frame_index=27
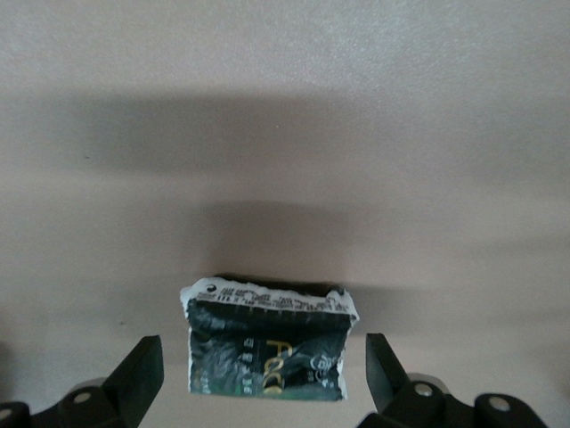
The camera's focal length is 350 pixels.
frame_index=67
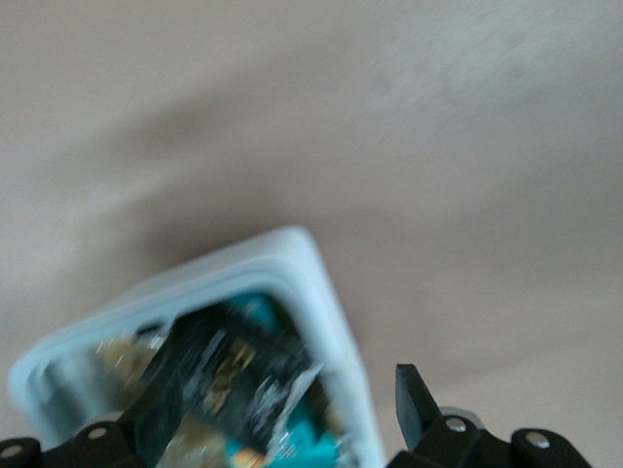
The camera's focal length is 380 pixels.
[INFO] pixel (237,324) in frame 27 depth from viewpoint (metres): 0.14
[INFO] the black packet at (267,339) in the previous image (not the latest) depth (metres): 0.14
